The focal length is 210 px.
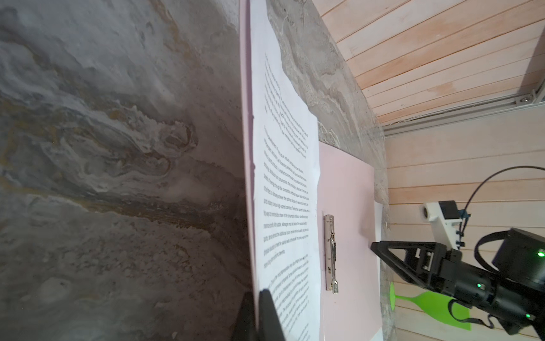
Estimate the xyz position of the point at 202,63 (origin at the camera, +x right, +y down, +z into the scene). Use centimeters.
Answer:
(-5.6, -7.9, 16.9)

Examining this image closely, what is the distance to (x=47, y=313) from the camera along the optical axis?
0.272 ft

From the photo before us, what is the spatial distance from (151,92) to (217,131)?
5.5 cm

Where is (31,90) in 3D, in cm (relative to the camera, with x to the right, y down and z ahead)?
(-10.7, -3.3, 8.9)

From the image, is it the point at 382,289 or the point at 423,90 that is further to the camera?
the point at 423,90

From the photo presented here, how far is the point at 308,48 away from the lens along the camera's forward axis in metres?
0.340

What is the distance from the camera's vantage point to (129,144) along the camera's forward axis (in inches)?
4.67

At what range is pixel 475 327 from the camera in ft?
2.094

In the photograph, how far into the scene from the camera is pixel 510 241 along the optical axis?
33.2 cm

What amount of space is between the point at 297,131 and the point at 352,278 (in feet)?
0.937

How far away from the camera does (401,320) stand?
2.394 feet

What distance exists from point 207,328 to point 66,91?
0.158 m

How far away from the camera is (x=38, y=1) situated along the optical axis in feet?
0.310

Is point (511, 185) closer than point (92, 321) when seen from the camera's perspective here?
No

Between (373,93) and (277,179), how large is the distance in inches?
25.14

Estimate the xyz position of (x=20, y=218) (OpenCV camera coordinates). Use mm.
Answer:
(-105, 19, 81)

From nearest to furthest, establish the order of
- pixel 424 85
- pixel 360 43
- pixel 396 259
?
pixel 396 259 < pixel 360 43 < pixel 424 85

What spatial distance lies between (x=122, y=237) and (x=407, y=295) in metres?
0.877

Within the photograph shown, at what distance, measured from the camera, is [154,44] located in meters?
0.138

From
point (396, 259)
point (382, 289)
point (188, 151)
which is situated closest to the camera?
point (188, 151)

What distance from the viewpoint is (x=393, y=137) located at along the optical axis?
0.865 metres

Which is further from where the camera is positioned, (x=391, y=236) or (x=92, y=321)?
(x=391, y=236)

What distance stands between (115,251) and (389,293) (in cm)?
73.5
